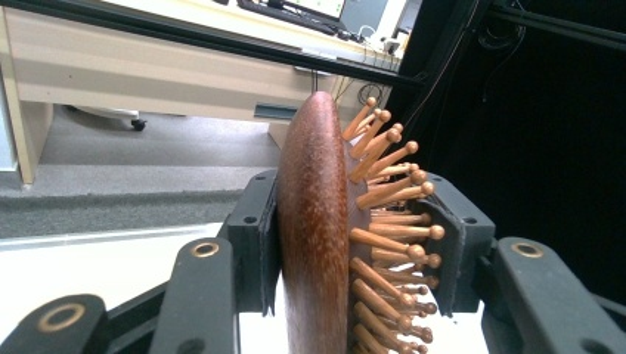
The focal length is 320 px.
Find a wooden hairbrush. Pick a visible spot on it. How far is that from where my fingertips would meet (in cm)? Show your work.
Where the fingertips would meet: pixel (340, 198), depth ≈ 11.4 cm
Wooden hairbrush: pixel (368, 283), depth ≈ 8.5 cm
Forward = object depth − fingertip depth = 8.5 − 11.4 = -2.9 cm
Right of the fingertips ≈ 0.5 cm
Down from the fingertips ≈ 2.1 cm
Total distance = √(forward² + right² + down²) = √((-2.9)² + 0.5² + 2.1²) = 3.6 cm
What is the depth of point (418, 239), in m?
0.09
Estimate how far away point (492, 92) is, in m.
1.25
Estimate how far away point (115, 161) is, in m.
1.39
